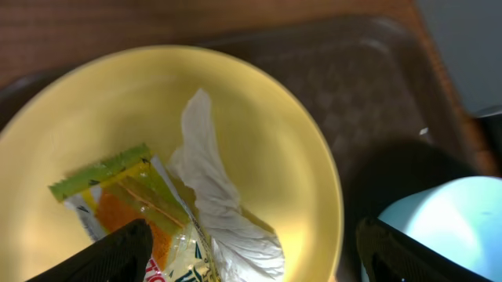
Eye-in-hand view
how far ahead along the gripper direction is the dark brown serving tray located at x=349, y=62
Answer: Roughly 12.9 cm.
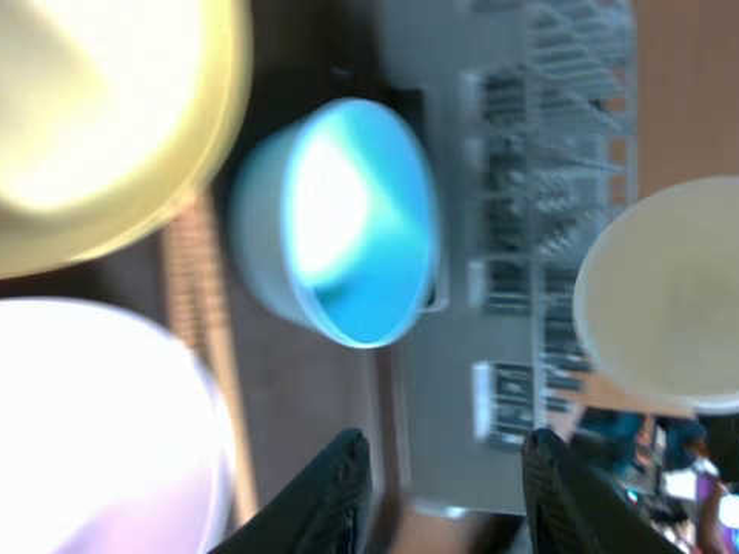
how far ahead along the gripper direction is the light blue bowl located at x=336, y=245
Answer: Roughly 19.6 cm.
